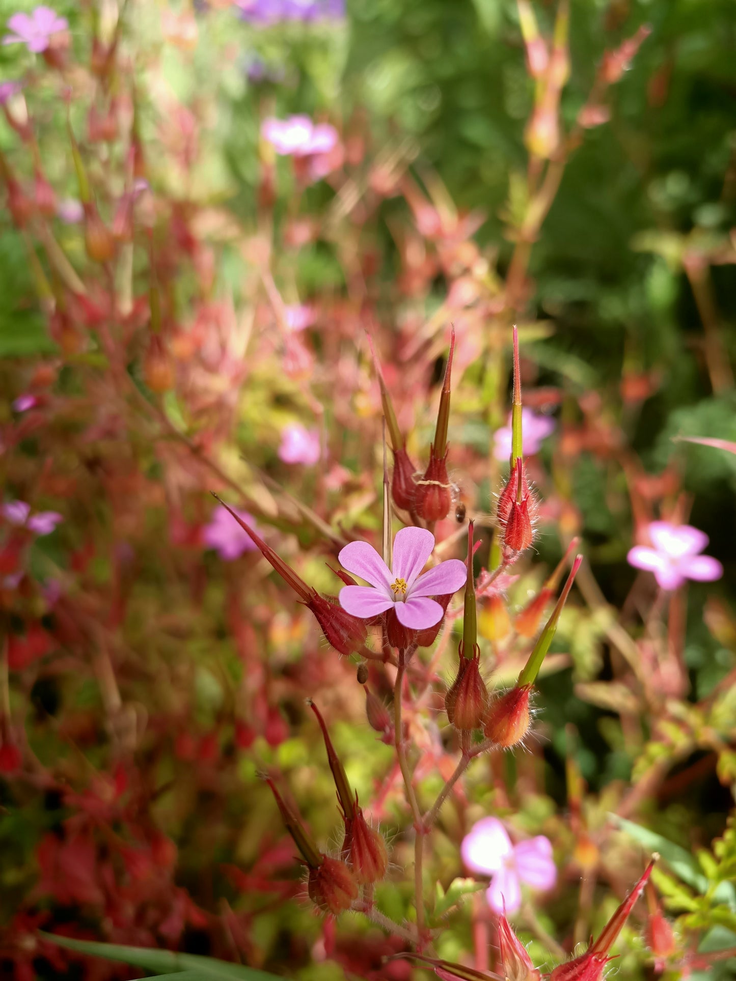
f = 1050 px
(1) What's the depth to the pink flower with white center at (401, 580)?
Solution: 11.7 cm
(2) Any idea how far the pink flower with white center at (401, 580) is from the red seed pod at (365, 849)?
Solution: 2.9 cm
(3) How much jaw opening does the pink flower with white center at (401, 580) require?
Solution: 1.4 cm
